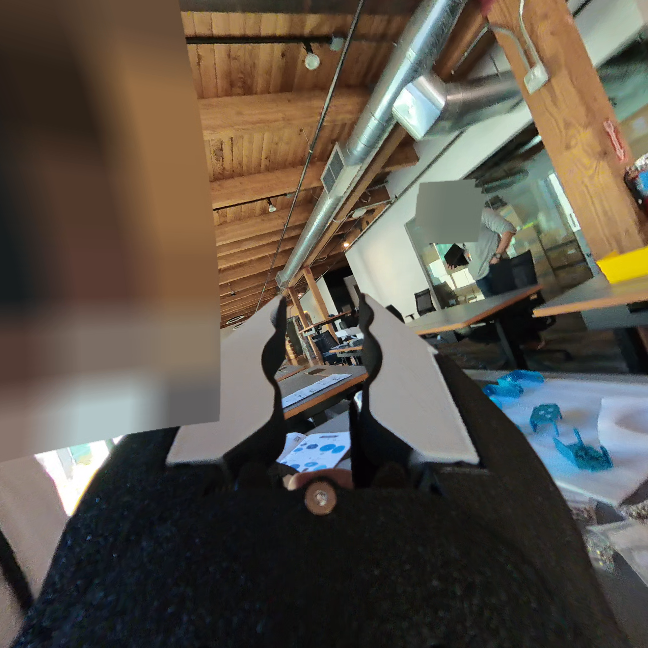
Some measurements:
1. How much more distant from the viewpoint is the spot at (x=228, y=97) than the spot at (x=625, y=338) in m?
1.4 metres
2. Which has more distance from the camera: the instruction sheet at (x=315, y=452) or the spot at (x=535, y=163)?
the spot at (x=535, y=163)
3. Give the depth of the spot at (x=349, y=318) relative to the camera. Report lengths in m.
4.9 metres
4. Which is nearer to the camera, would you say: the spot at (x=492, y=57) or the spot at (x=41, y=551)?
the spot at (x=41, y=551)
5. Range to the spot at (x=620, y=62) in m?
2.6 metres
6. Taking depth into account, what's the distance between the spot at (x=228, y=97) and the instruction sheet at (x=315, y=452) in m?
3.3 metres
